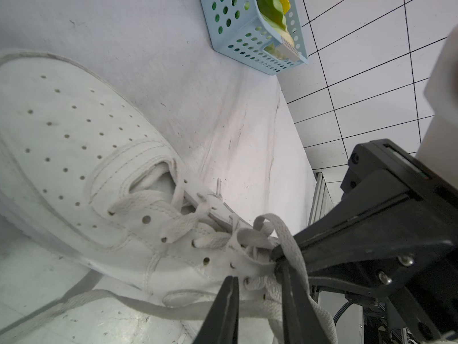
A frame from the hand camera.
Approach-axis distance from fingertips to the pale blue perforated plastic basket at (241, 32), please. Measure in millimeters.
221mm from the fingertips.
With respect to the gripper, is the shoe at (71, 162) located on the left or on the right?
Going by the photo, left.
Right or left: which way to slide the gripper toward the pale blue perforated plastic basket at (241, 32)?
From what I can see, left.
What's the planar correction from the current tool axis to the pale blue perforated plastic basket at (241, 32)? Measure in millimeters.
It's 11mm left and 125mm up in the gripper's frame.
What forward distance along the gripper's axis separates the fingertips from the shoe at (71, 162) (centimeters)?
Around 1.8cm forward.
